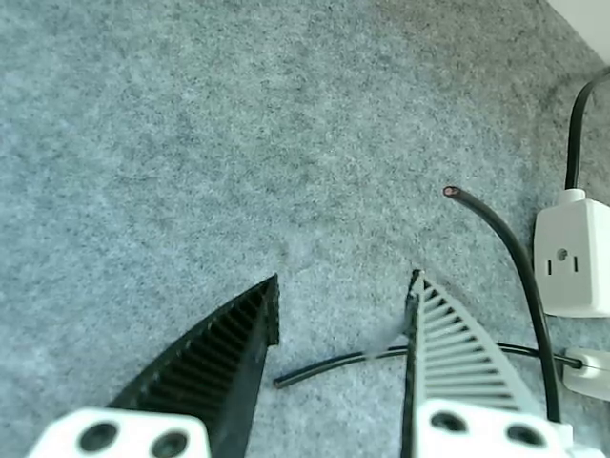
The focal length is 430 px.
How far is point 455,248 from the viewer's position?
0.606 feet

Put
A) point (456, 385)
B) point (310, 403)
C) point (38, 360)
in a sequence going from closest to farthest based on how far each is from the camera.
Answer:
point (456, 385)
point (38, 360)
point (310, 403)

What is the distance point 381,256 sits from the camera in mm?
170

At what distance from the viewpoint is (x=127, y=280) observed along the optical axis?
0.134 meters

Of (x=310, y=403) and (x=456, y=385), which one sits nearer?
(x=456, y=385)

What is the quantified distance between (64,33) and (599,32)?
0.277 metres

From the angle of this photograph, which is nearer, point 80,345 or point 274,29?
point 80,345

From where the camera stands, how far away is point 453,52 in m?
0.208

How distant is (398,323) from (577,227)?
0.089 m

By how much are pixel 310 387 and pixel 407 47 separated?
15.4 centimetres

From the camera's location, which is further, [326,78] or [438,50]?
[438,50]

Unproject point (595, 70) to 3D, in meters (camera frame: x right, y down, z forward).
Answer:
(0.171, -0.093, 0.252)

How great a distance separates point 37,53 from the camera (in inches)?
5.43

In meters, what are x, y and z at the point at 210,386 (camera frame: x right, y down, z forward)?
(-0.019, 0.031, 0.086)

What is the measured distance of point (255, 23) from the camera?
0.560 ft

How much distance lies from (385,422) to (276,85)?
0.435 feet

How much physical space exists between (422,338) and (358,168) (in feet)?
0.280

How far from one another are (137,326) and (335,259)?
72 mm

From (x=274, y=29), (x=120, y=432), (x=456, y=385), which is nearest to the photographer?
(x=120, y=432)

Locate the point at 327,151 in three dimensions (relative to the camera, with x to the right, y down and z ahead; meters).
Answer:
(0.009, -0.031, 0.171)

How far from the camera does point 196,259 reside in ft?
0.472

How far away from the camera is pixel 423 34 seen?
0.204 metres

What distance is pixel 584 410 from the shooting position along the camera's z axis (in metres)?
0.194
